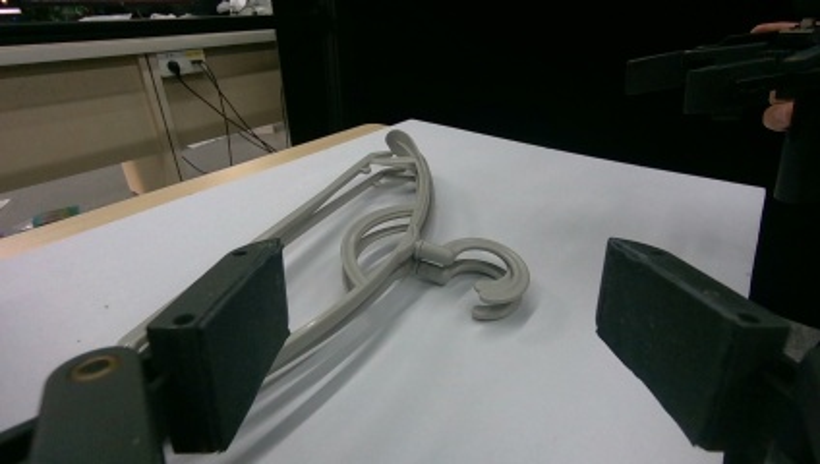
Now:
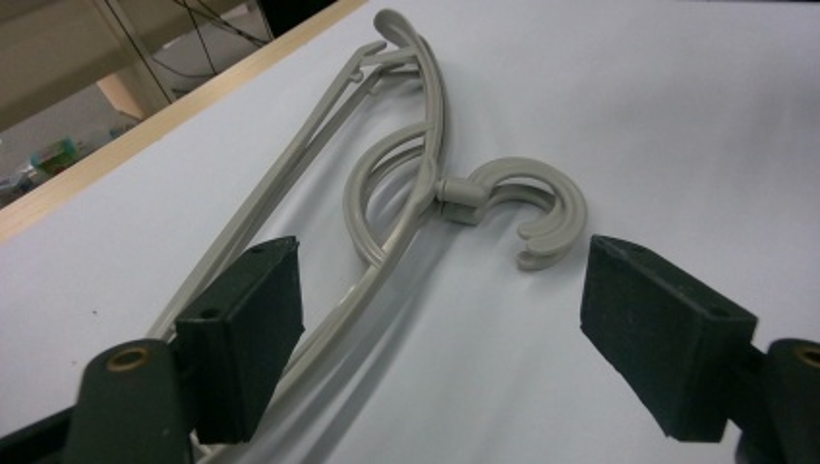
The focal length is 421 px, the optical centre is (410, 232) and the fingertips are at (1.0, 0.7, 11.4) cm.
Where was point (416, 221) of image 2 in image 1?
[397, 269]
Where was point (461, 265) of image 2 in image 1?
[426, 310]
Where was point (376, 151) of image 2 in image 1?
[372, 217]
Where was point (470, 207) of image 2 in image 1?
[440, 268]
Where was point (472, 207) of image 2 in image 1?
[441, 268]
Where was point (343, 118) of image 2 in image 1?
[348, 199]
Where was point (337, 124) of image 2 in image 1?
[342, 202]
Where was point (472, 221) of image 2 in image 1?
[440, 281]
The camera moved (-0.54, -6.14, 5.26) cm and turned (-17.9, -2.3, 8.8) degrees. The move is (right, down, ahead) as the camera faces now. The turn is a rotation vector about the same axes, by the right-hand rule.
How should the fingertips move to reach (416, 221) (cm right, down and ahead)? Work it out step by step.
Same point in image 1: (397, 269)
Lens distortion: small
With the camera's turn undone = (397, 269) rotated by (17.9, 2.3, -8.8) degrees = (410, 137)
Shift in y = 137 − 221 = -84 px
Pixels from centre = 137 − 232 = -95 px
Depth = (focal length × move down − pixels from centre × move ahead) / shift = (421 × (-6.14) − (-95) × 5.26) / (-84) = (-2584.94 − (-499.7)) / (-84) = -2085.24 / (-84) = 24.8 cm
Right of the camera = (x − centre x) × depth / focal length = (416 − 410) × 24.8 / 421 = 0.4 cm
Down from the camera = (y − centre y) × depth / focal length = (221 − 232) × 24.8 / 421 = -0.6 cm
Offset = (right, down, depth) − fingertips = (0.4, -0.6, 24.8) − (1.0, 0.7, 11.4) = (-0.6, -1.3, 13.4) cm
Between the fingers? no
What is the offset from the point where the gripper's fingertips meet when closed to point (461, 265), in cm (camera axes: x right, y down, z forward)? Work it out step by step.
Same point in image 1: (426, 310)
Lens distortion: small
With the camera's turn undone = (426, 310) rotated by (17.9, 2.3, -8.8) degrees = (444, 173)
Shift in y = 173 − 265 = -92 px
Pixels from centre = 173 − 232 = -59 px
Depth = (focal length × move down − pixels from centre × move ahead) / shift = (421 × (-6.14) − (-59) × 5.26) / (-92) = (-2584.94 − (-310.34)) / (-92) = -2274.6 / (-92) = 24.7 cm
Right of the camera = (x − centre x) × depth / focal length = (461 − 410) × 24.7 / 421 = 3.0 cm
Down from the camera = (y − centre y) × depth / focal length = (265 − 232) × 24.7 / 421 = 1.9 cm
Offset = (right, down, depth) − fingertips = (3.0, 1.9, 24.7) − (1.0, 0.7, 11.4) = (2.0, 1.2, 13.3) cm
Between the fingers? no
